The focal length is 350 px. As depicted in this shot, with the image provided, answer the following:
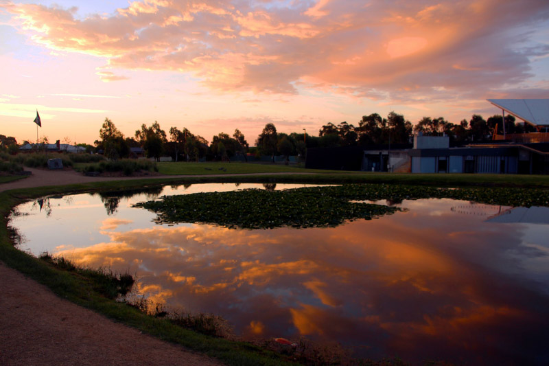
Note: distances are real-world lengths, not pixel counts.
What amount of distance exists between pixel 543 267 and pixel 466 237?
9.97ft

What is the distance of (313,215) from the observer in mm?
14883

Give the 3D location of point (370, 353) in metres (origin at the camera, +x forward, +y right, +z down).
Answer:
(5.29, 1.46, 2.59)

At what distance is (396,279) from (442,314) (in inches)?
65.6

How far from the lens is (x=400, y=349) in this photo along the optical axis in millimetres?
5410

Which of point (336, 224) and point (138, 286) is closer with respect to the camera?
point (138, 286)

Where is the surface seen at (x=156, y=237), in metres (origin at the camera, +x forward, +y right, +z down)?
(11.81, -3.99, 1.86)

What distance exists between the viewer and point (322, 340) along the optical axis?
18.5 feet

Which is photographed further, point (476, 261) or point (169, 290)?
point (476, 261)

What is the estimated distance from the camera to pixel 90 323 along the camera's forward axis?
18.2 feet

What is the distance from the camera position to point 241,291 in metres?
7.43

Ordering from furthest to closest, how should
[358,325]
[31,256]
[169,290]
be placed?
[31,256]
[169,290]
[358,325]

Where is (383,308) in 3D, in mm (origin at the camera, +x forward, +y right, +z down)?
(6648, 2087, 2395)

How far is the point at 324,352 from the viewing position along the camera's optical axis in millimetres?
5305

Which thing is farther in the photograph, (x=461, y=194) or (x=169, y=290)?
(x=461, y=194)

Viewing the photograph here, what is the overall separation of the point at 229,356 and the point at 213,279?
3414mm

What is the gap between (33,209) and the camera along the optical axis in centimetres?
1769

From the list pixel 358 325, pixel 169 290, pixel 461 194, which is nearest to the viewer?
pixel 358 325

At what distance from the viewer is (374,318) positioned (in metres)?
6.29

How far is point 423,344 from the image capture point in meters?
5.52

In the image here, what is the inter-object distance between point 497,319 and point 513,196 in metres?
17.7

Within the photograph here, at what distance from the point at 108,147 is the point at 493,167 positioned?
49.1m

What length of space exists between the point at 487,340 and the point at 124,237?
10.7m
